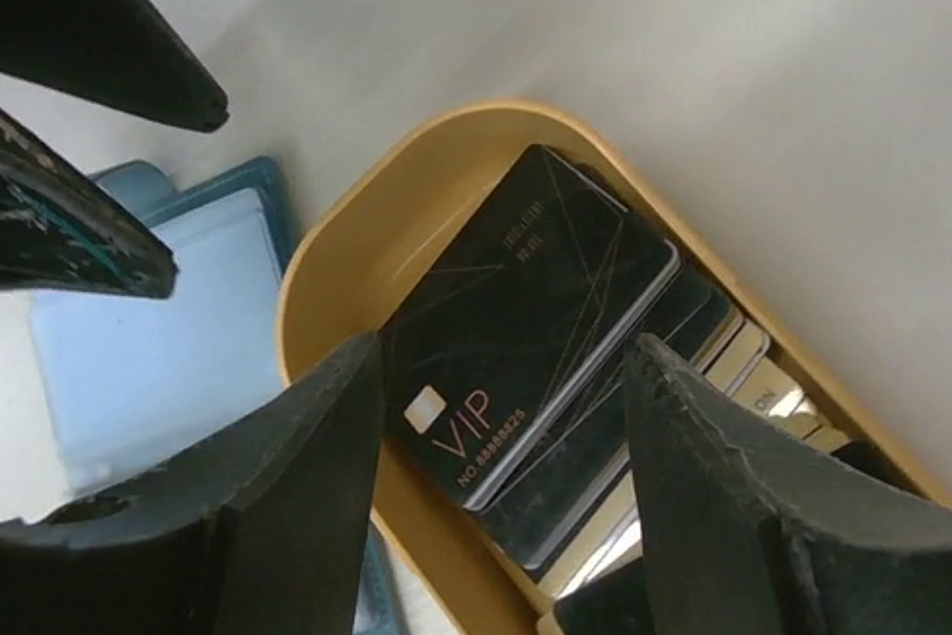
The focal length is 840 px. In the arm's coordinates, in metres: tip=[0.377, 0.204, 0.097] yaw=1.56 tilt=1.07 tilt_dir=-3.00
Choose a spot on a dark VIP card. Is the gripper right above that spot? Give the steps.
Dark VIP card: pixel (557, 265)
Going straight down, the gripper lands at: (577, 362)
Offset right in the picture ≈ -0.005 m
Offset up in the picture ≈ 0.026 m
Picture right, in the arm's axes = (cos(yaw), sin(yaw)) = (cos(1.56), sin(1.56)) = (0.011, 1.000)
Picture up, in the arm's axes = (-sin(yaw), cos(yaw)) = (-1.000, 0.011)
Move = offset right × picture right + offset up × picture up = -0.005 × (0.011, 1.000) + 0.026 × (-1.000, 0.011) = (-0.026, -0.005) m
Target = tip + move = (0.377, 0.204) + (-0.026, -0.005) = (0.351, 0.199) m
Length of the move = √((-0.026)² + (-0.005)²) = 0.026 m
Lined up (within 0.02 m)? 0.026 ≥ 0.02, so no
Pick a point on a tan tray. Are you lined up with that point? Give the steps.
Tan tray: pixel (366, 252)
Going straight down, the gripper lands at: (577, 362)
Offset right in the picture ≈ -0.058 m
Offset up in the picture ≈ 0.031 m
Picture right, in the arm's axes = (cos(yaw), sin(yaw)) = (cos(1.56), sin(1.56)) = (0.011, 1.000)
Picture up, in the arm's axes = (-sin(yaw), cos(yaw)) = (-1.000, 0.011)
Move = offset right × picture right + offset up × picture up = -0.058 × (0.011, 1.000) + 0.031 × (-1.000, 0.011) = (-0.032, -0.058) m
Target = tip + move = (0.377, 0.204) + (-0.032, -0.058) = (0.345, 0.146) m
Length of the move = √((-0.032)² + (-0.058)²) = 0.066 m
Lined up (within 0.02 m)? 0.066 ≥ 0.02, so no
